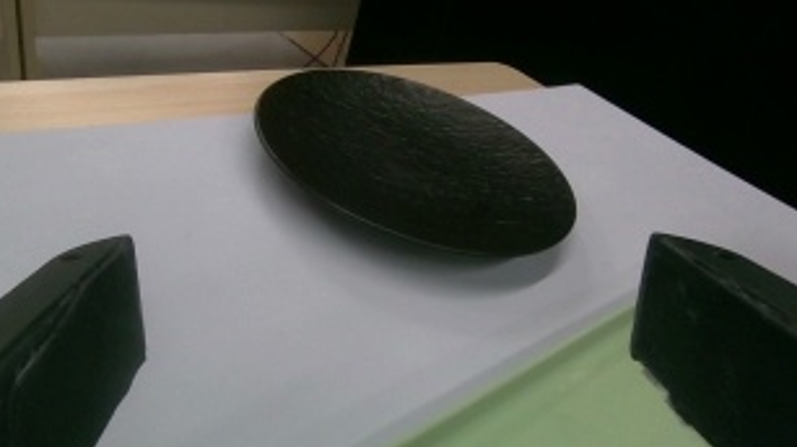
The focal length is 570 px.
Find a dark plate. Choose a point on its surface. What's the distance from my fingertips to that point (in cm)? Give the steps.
Where the fingertips would meet: pixel (380, 261), depth ≈ 11.4 cm
Dark plate: pixel (390, 149), depth ≈ 37.8 cm
Forward = object depth - fingertip depth = 37.8 - 11.4 = 26.4 cm
Right of the fingertips ≈ 2.9 cm
Down from the fingertips ≈ -5.7 cm
Straight-line distance = sqrt(forward^2 + right^2 + down^2) = sqrt(26.4^2 + 2.9^2 + (-5.7)^2) = 27.2 cm
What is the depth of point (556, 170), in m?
0.385
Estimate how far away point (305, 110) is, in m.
0.375
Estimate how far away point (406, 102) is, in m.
0.427
